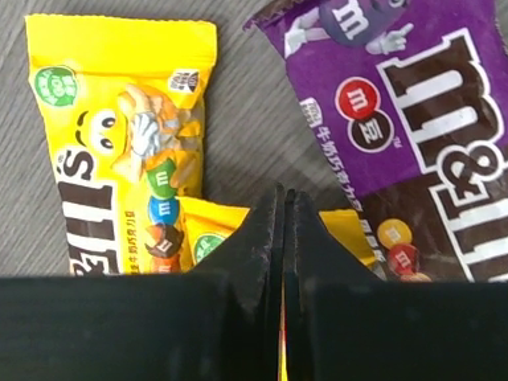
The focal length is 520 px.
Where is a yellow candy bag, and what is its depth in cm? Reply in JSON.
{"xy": [119, 84], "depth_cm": 15.9}
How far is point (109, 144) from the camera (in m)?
0.162
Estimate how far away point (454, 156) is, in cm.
12.7
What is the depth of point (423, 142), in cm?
12.9
